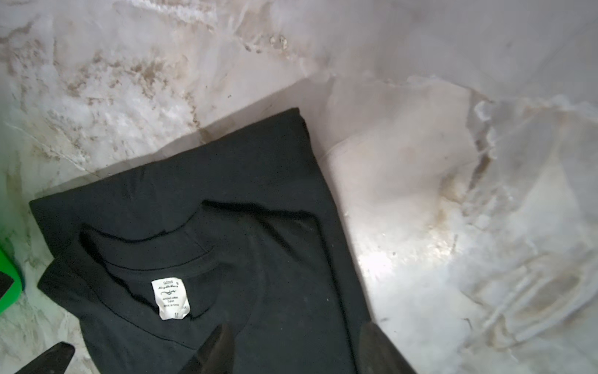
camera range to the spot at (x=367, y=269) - 14 centimetres
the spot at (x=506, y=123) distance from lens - 11 centimetres
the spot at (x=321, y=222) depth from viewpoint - 14 centimetres
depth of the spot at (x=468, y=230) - 12 centimetres
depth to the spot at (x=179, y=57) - 14 centimetres
